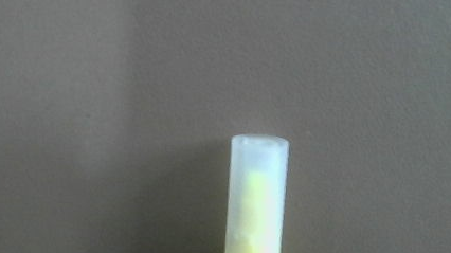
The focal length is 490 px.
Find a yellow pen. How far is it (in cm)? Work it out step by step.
Position in the image: (258, 166)
Edge pixels: (226, 231), (281, 235)
Size in the image = √((281 − 226)² + (235 − 231)²) = 55 px
Physical size ≈ 1.5 cm
Depth = focal length × physical size / size in the image = 490 × 1.5 / 55 = 13.4 cm
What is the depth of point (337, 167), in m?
0.143
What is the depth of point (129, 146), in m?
0.141
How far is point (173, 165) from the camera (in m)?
0.142
